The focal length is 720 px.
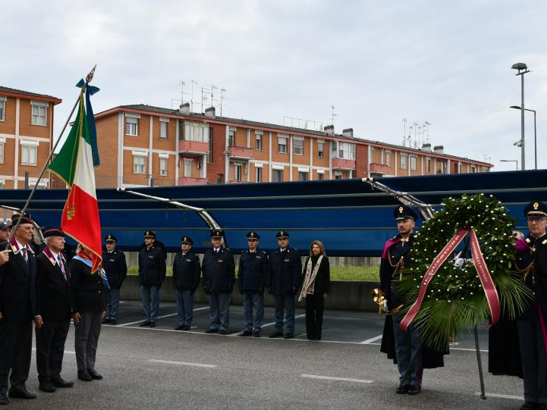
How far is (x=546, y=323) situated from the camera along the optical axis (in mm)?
7288

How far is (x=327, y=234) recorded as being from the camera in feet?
54.2

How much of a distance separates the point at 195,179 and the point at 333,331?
51719mm

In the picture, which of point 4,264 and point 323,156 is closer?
point 4,264

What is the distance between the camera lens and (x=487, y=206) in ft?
25.0

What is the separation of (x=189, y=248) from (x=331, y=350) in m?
4.40

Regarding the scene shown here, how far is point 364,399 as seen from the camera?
7839 millimetres

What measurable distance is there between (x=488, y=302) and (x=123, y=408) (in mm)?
3887

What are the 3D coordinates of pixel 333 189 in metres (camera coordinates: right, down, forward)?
(1.18, -0.30, 14.21)

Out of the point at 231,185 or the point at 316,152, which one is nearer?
the point at 231,185

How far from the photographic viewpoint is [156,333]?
45.8ft

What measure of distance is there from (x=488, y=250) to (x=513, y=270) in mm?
347

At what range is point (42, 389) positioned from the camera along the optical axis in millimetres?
8360

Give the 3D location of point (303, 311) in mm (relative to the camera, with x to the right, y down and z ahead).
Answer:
(748, 2691, 18240)

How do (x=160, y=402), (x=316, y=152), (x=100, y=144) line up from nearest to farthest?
(x=160, y=402) < (x=100, y=144) < (x=316, y=152)

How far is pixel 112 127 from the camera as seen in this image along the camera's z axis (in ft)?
198

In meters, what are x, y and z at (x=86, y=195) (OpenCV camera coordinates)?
(-2.24, -0.11, 8.60)

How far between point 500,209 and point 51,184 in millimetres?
32201

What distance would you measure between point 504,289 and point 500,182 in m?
5.71

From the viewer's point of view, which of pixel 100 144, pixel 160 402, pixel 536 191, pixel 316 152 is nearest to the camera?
pixel 160 402

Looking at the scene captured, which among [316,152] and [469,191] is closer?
[469,191]

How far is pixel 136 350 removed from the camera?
11690mm

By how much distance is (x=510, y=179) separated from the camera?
1243 cm
